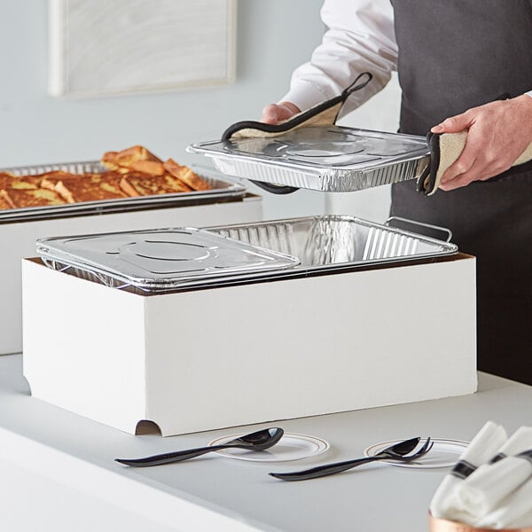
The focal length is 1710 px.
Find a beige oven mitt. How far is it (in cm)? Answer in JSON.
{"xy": [294, 123], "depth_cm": 259.0}
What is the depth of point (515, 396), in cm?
239.2
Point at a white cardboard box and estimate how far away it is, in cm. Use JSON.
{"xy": [250, 347], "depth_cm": 223.8}
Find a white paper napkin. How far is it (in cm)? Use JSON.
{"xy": [465, 469], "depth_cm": 180.2}
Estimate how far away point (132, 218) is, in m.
2.75
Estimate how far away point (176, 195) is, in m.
2.79
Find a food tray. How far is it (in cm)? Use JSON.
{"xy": [293, 244], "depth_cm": 256.1}
